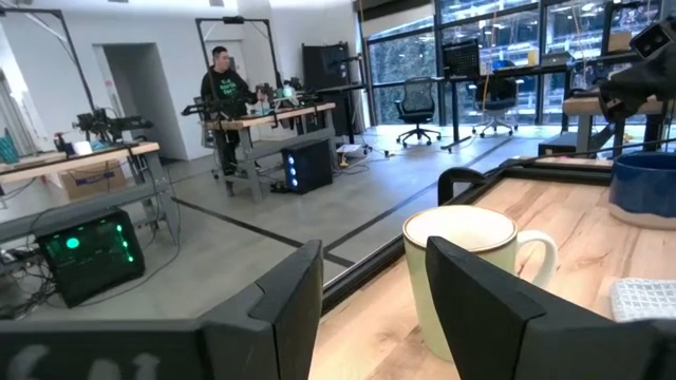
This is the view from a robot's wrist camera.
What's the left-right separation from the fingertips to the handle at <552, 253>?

Something like 19.2 centimeters right.

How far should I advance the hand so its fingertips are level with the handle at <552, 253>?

I'd say 19.1 centimeters.

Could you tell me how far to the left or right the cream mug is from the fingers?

It's 10.2 centimeters right.

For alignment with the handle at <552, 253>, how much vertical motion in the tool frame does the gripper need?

That's 11.1 centimeters down, gripper frame.

